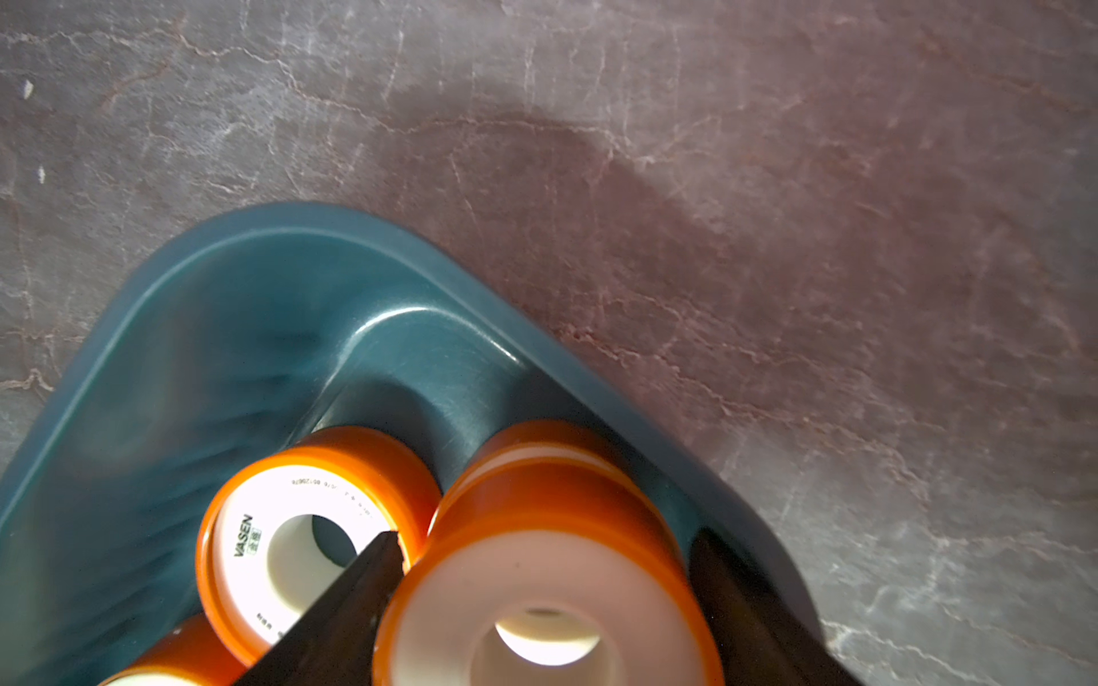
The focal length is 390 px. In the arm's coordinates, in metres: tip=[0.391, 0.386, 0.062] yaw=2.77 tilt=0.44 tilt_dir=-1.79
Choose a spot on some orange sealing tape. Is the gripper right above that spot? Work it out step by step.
Orange sealing tape: pixel (464, 593)
Where the gripper would land: (553, 481)
Gap right in the picture ≈ -0.014 m
Gap up in the picture ≈ 0.005 m (measured in the arm's xy plane; from this camera angle, the point appears below the landing spot)
Picture right, in the arm's axes = (cos(yaw), sin(yaw)) = (cos(2.77), sin(2.77)) = (-0.932, 0.363)
Picture up, in the arm's axes = (-sin(yaw), cos(yaw)) = (-0.363, -0.932)
Move = gap right × picture right + gap up × picture up = -0.014 × (-0.932, 0.363) + 0.005 × (-0.363, -0.932) = (0.011, -0.010) m
Goal = tip + move = (0.391, 0.386) + (0.011, -0.010) = (0.402, 0.376) m
Length of the move = √(0.011² + (-0.010)²) = 0.015 m
Lined up (within 0.02 m)? 0.015 < 0.02, so yes
